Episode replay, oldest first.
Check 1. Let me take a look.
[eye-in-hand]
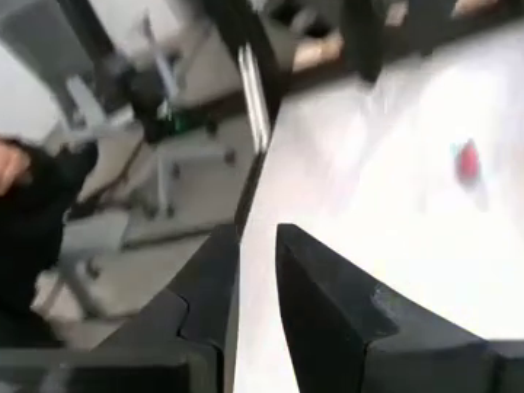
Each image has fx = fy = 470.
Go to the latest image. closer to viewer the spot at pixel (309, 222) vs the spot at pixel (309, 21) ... the spot at pixel (309, 21)
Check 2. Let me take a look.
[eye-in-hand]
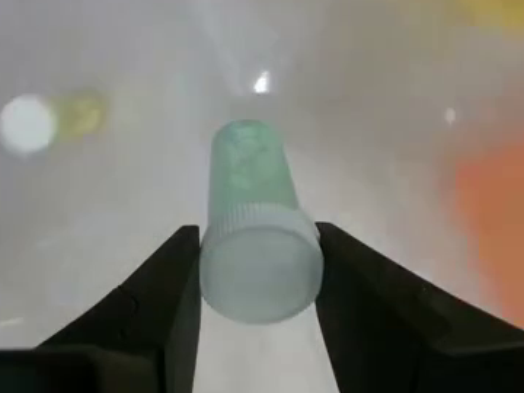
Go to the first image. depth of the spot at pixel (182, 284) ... 3.0 inches
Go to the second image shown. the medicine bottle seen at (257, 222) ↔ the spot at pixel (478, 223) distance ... 8.1 inches
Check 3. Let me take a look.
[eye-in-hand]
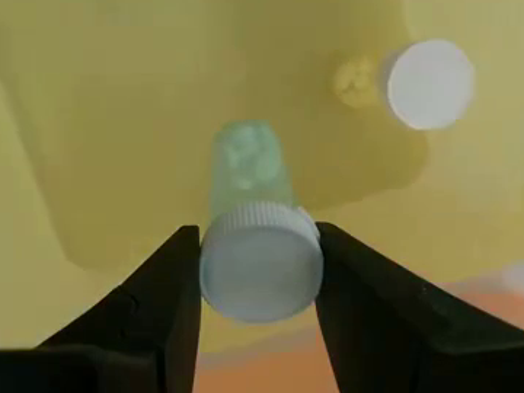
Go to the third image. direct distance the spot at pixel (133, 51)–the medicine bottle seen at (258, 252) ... 5.0 inches
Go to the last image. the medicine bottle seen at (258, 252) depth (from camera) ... 3.7 inches
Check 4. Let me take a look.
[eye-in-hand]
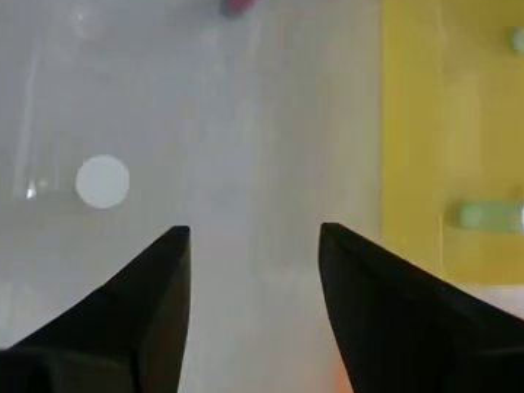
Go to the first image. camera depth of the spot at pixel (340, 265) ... 3.4 inches
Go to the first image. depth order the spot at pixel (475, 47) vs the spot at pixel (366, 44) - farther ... the spot at pixel (475, 47)
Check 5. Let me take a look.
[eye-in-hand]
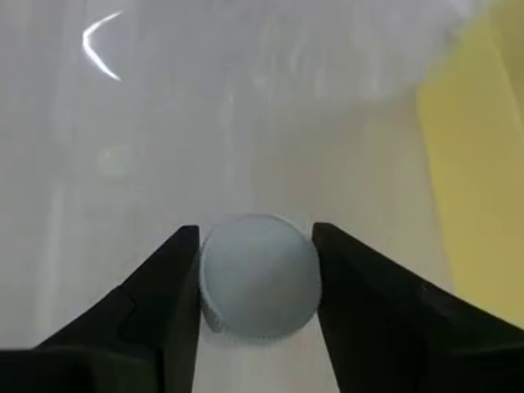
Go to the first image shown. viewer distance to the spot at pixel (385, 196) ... 21.0 inches
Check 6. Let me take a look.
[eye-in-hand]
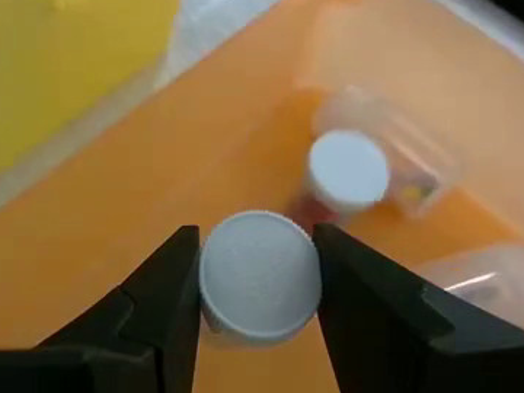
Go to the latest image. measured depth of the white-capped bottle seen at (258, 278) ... 3.8 inches
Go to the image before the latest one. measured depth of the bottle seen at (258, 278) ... 3.7 inches
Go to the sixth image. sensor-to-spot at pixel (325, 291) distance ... 4.0 inches
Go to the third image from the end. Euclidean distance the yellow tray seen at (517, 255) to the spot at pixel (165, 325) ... 15.3 inches
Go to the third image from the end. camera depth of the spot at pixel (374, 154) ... 13.9 inches
